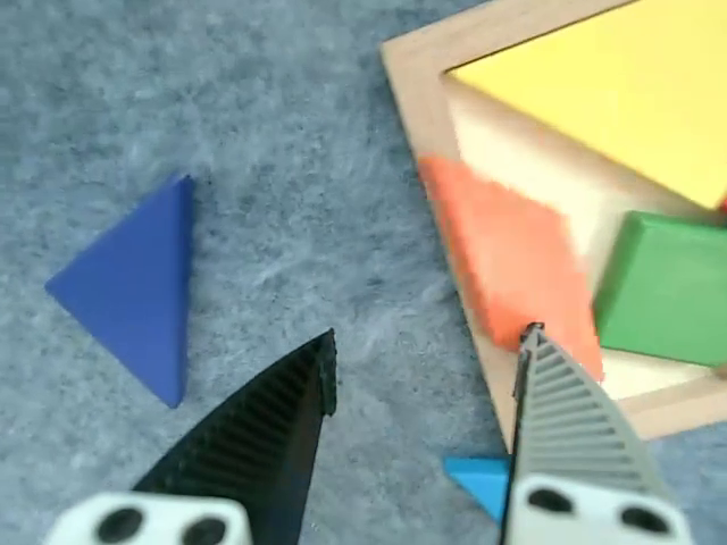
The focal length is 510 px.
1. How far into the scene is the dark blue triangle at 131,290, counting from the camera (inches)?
The depth is 5.0 inches.
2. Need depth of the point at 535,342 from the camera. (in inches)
Approximately 4.3 inches.
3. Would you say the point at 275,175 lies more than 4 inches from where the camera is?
Yep.
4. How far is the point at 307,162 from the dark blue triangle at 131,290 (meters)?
Roughly 0.053 meters in a straight line.
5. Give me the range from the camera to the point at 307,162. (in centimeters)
12.2 centimeters from the camera.
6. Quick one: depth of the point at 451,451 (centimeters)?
The camera is 15.1 centimeters from the point at 451,451.
